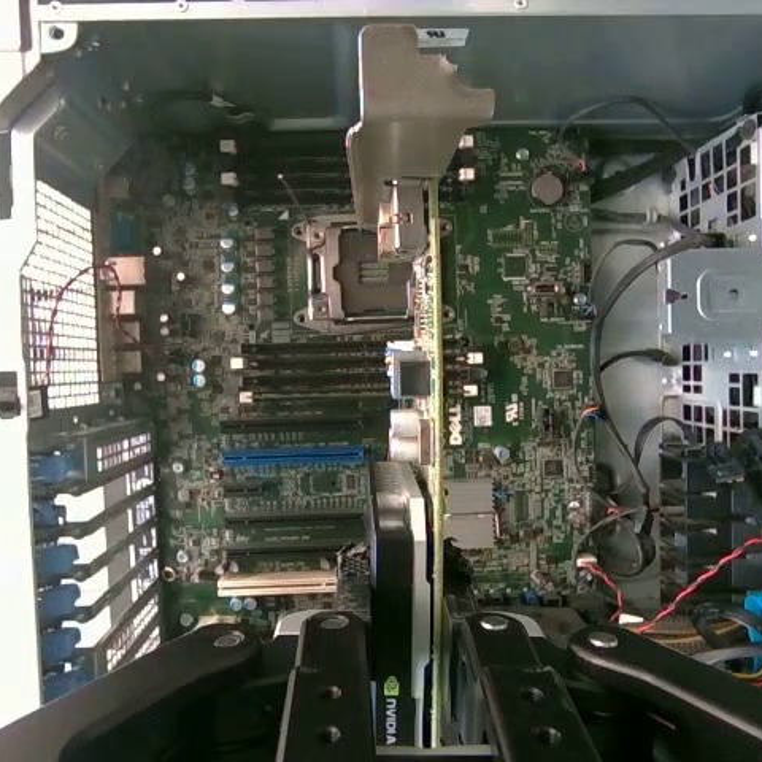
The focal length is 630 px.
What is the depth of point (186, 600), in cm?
40.6
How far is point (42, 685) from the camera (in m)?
0.256
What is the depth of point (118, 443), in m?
0.335
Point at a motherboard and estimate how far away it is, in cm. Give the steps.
Position in the image: (283, 332)
Opposite edges: (131, 392), (586, 348)
Apparent size = √((586 - 131)² + (392 - 348)²) = 457 px
Real size ≈ 29.4 cm
Depth = focal length × real size / apparent size = 630 × 29.4 / 457 = 40.5 cm
